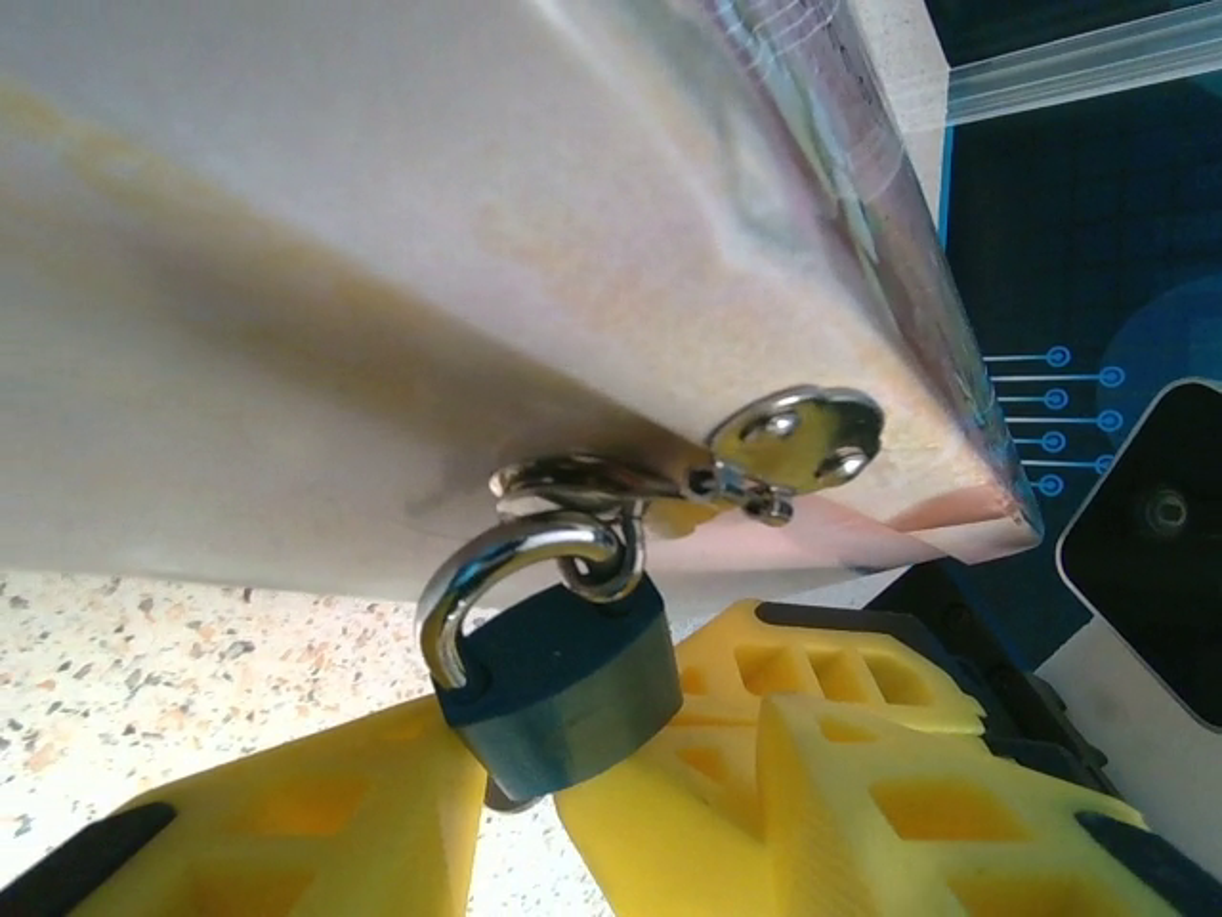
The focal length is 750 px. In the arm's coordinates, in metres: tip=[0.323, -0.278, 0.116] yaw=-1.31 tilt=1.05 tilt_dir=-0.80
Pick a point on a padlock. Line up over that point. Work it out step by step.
Padlock: pixel (566, 682)
Spot straight below the gripper: (200, 613)
Error right in the image: about -0.017 m (measured parallel to the ground, though from here the point appears right of the landing spot)
Error up in the image: about 0.012 m (measured parallel to the ground, though from here the point appears below the landing spot)
Image right, in the arm's axes = (cos(yaw), sin(yaw)) = (cos(-1.31), sin(-1.31)) = (0.258, -0.966)
Image up, in the arm's axes = (-sin(yaw), cos(yaw)) = (0.966, 0.258)
Move = error right * image right + error up * image up = -0.017 * (0.258, -0.966) + 0.012 * (0.966, 0.258) = (0.007, 0.020) m
Goal = tip + move = (0.323, -0.278) + (0.007, 0.020) = (0.330, -0.258) m
Distance to move = sqrt(0.007^2 + 0.020^2) = 0.021 m
Already lined up (within 0.02 m)? 0.021 >= 0.02, so no
